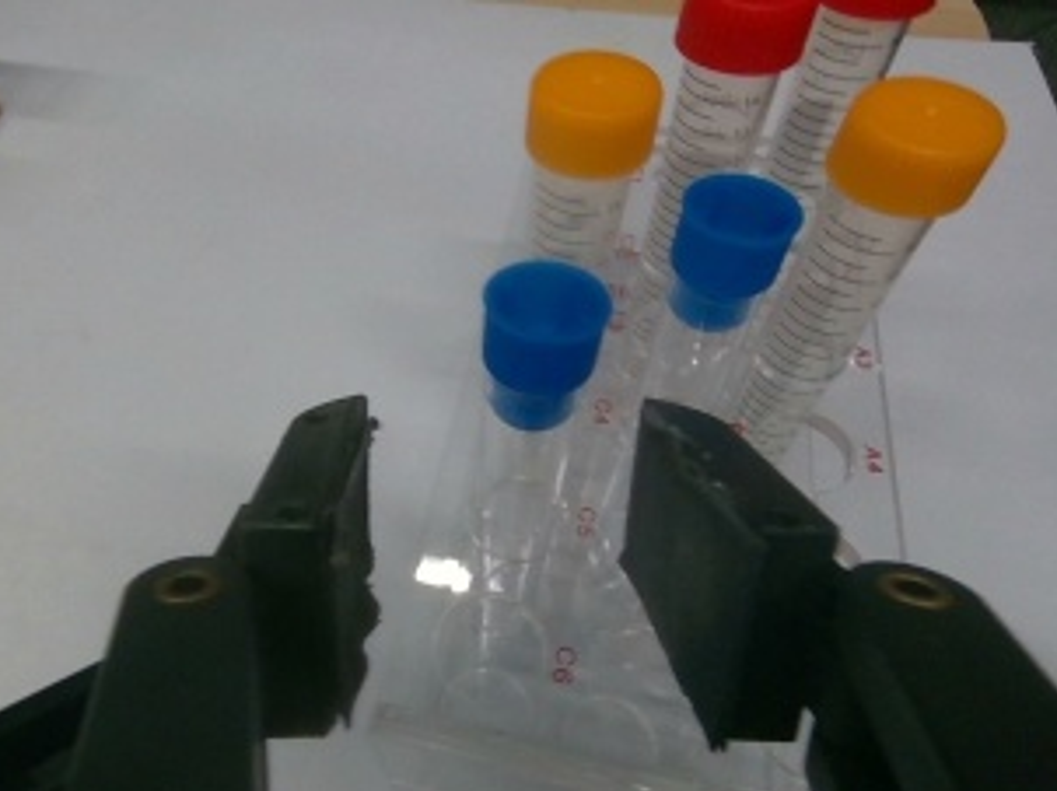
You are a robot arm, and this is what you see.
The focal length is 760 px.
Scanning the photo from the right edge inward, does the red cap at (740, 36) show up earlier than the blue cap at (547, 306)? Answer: yes
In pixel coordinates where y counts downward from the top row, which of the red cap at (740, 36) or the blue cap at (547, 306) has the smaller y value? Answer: the red cap
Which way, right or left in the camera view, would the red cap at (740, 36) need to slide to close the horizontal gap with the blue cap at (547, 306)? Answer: left
